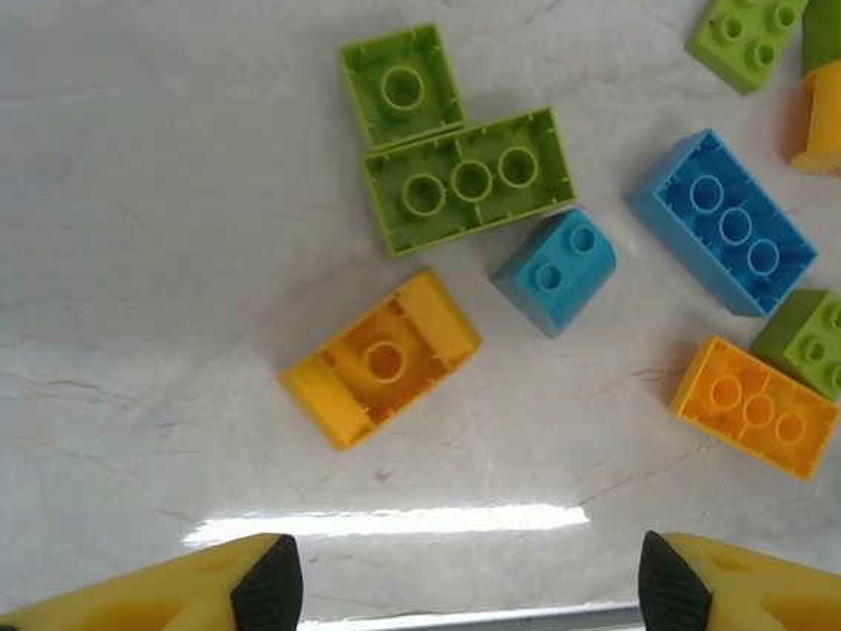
**Which side of the small light blue brick near column 700, row 201 is its near side to the gripper, right or left, as the camera sees it? Return JSON.**
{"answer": "left"}

**Sliding the small light blue brick near column 700, row 201 straight sideways out of the frame, which way is the longer trip, right or left? Return JSON.**
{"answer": "left"}

**In the picture, is moving to the lime brick near column 816, row 340 from the centre a move away from or towards the right edge? Return JSON.**
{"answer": "towards"}

